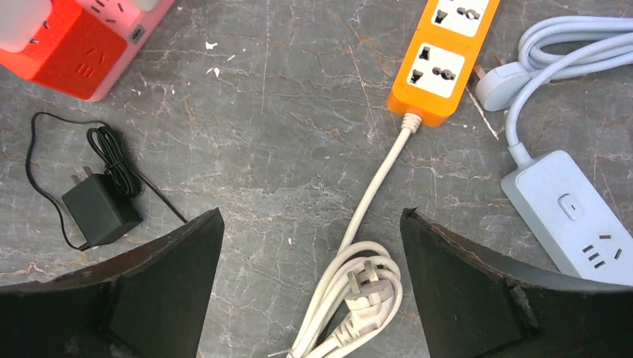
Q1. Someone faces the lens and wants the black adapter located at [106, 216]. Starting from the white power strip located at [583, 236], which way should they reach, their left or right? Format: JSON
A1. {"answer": "right"}

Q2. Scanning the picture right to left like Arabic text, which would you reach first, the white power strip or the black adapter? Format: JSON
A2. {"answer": "the white power strip"}

